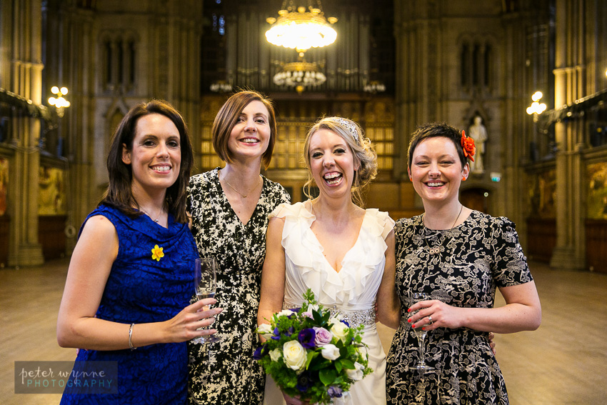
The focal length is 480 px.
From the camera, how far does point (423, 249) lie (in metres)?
2.30

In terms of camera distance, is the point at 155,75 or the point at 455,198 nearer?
the point at 455,198

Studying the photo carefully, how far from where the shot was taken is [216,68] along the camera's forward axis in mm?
19984

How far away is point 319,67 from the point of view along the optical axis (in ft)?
62.5

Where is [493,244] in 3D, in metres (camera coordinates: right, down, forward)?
(0.88, 0.19, 2.21)

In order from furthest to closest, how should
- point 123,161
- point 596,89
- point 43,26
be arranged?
point 43,26 > point 596,89 > point 123,161

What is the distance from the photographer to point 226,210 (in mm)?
2496

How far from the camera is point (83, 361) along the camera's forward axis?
187 centimetres

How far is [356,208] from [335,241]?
24cm

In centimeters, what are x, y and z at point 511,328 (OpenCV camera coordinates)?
(91, 55, 209)

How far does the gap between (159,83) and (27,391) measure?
16.8 m

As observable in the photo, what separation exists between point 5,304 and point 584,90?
14526 mm

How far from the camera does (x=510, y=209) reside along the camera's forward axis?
17844mm

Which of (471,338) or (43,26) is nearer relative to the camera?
(471,338)

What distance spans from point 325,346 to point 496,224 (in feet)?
3.57

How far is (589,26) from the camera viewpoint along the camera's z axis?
13062 mm

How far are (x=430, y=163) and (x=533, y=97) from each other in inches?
471

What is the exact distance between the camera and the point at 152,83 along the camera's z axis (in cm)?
1833

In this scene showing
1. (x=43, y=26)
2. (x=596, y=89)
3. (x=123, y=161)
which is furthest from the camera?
(x=43, y=26)

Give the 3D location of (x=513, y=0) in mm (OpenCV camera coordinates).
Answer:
(7883, -7601, 17953)

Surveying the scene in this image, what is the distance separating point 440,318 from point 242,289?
976mm

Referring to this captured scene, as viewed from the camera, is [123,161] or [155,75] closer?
[123,161]

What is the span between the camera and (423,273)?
7.32 feet
